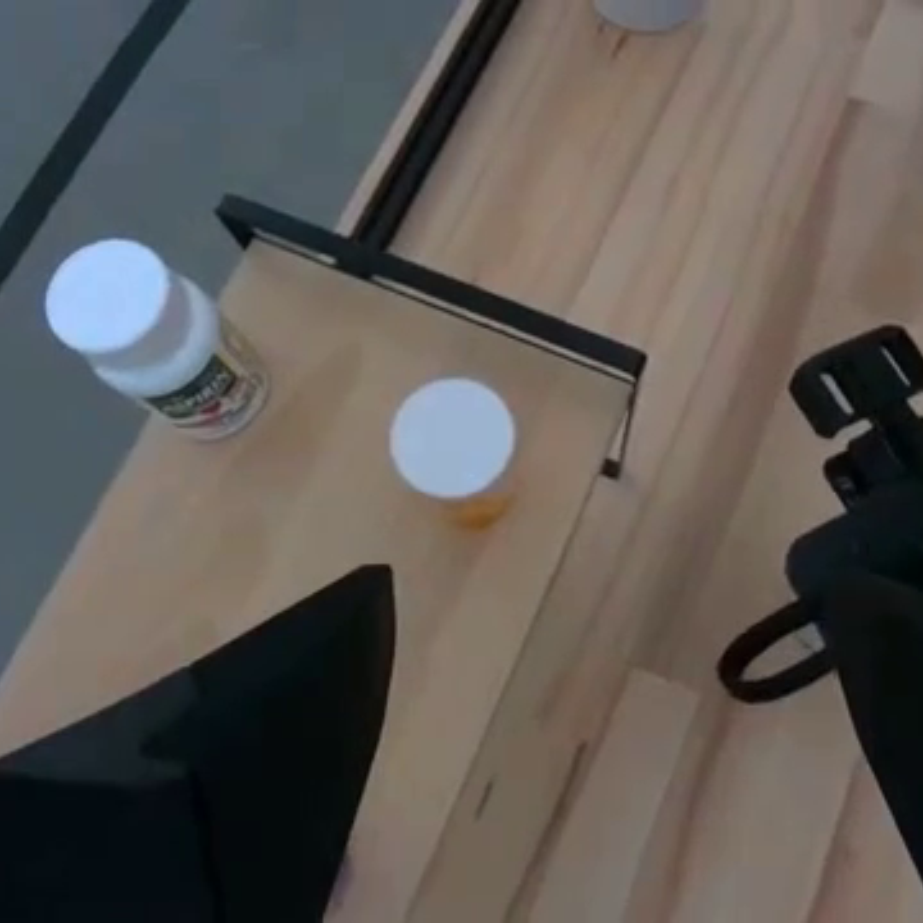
Q1. Sorting the image centre and the small white bottle located at (134,319) by x ascending, which comes first, the centre or the object?
A1. the object

Q2. If the photo were rotated 180 degrees, which side of the small white bottle located at (134,319) would the white cap located at (455,421) be on, right or left?
A2. left

